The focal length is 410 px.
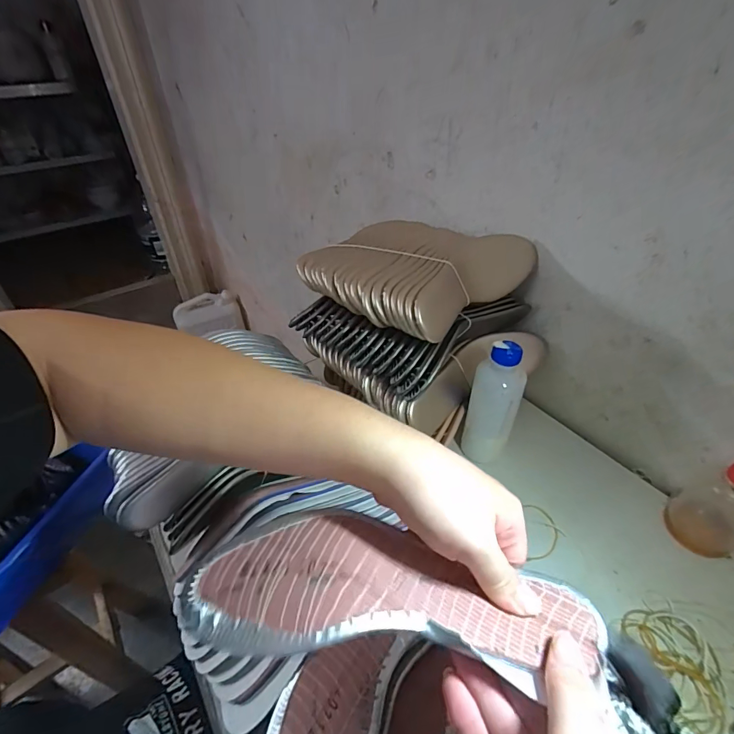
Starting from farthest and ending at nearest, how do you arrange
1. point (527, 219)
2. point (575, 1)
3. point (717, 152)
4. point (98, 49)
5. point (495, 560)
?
1. point (98, 49)
2. point (527, 219)
3. point (575, 1)
4. point (717, 152)
5. point (495, 560)

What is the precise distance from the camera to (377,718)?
299 millimetres

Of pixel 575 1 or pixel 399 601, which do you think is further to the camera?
pixel 575 1

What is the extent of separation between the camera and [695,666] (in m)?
0.362

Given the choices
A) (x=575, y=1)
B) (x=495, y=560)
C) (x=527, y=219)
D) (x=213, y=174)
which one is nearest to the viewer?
(x=495, y=560)

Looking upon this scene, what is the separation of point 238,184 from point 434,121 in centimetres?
94.1

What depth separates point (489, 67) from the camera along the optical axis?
0.464 m

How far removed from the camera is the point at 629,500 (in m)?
0.497

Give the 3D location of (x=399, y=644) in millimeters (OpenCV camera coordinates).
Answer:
(26, 228, 339)

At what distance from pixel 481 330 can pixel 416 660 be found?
0.370m

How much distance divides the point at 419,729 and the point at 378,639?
2.47 inches

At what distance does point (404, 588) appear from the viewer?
0.228 meters

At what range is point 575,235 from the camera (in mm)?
473

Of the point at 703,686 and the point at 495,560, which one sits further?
the point at 703,686

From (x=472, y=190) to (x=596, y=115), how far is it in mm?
176

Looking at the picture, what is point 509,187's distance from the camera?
0.508 m

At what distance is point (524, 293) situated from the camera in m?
0.558

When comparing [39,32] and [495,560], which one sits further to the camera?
[39,32]

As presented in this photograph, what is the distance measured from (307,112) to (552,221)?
62.2 cm

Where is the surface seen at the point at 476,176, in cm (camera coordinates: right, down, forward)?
(14.4, -25.1, 54.4)

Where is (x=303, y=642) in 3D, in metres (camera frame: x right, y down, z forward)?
(-0.032, 0.136, 0.204)

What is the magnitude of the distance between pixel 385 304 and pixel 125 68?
1912mm

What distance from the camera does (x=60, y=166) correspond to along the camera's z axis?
80.81 inches
